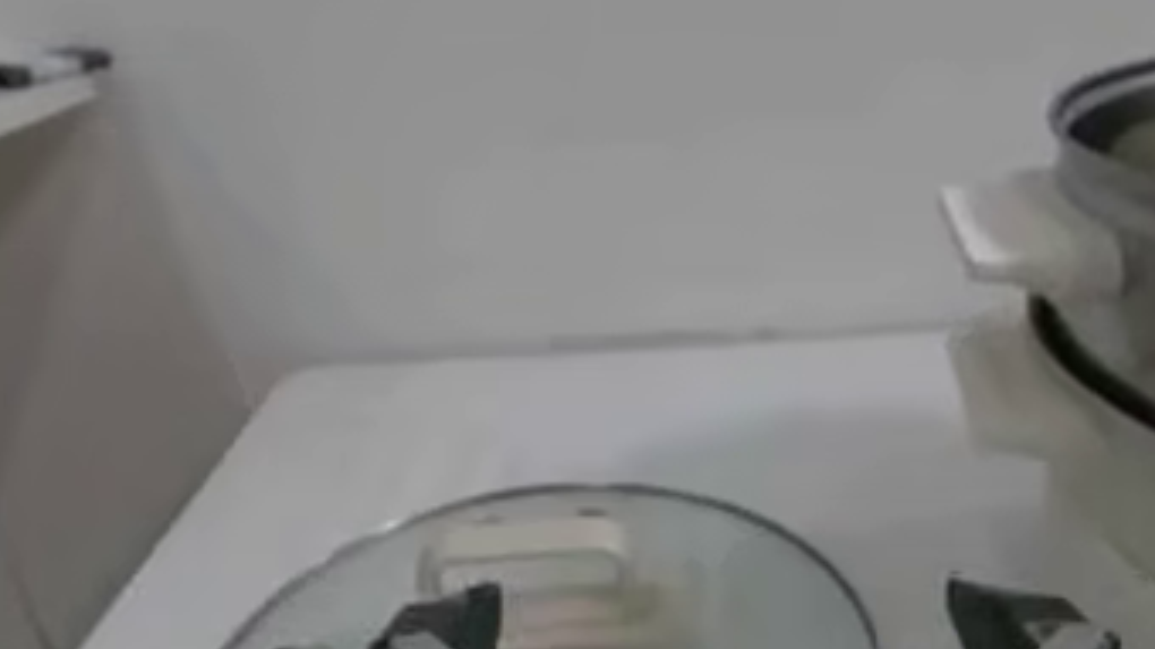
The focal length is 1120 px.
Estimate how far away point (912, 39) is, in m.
0.695
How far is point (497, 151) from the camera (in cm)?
72.9
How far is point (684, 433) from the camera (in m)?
0.652
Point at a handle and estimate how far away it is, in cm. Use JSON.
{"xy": [1034, 246], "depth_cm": 34.1}
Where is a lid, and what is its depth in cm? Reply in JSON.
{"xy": [715, 613], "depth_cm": 49.7}
